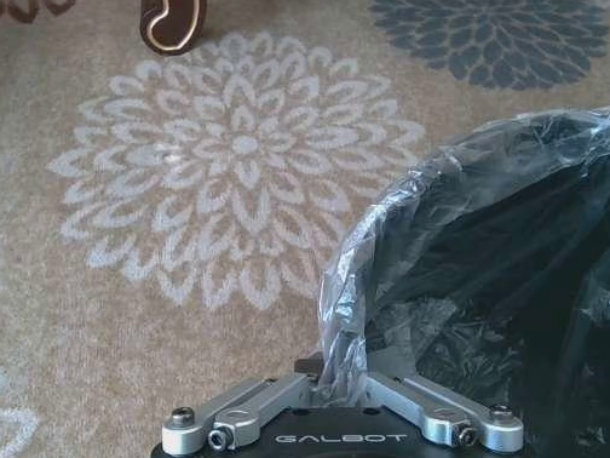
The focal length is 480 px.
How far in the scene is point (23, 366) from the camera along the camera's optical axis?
0.43m

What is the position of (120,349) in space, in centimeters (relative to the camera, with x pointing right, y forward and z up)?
(-17.5, 44.3, -11.4)

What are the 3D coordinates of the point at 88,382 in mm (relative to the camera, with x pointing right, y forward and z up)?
(-197, 424, -140)

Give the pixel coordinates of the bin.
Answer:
(541, 275)

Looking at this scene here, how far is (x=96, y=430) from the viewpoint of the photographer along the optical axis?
1.316 feet

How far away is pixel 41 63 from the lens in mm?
666

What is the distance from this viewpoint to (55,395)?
416 mm

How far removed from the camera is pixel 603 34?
0.76 metres

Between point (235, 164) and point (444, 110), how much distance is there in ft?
0.95

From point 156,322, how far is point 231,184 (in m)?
0.18

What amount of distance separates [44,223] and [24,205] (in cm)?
3.7

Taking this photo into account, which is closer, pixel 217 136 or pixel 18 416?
pixel 18 416

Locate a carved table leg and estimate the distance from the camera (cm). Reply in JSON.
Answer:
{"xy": [172, 10], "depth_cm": 64.2}

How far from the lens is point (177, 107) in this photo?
630mm

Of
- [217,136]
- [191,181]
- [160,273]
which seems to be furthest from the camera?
[217,136]

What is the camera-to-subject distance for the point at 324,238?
0.53 m

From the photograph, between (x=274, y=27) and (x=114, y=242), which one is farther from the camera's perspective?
(x=274, y=27)

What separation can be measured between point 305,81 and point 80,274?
1.266ft

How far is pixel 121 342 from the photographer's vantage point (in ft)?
1.47
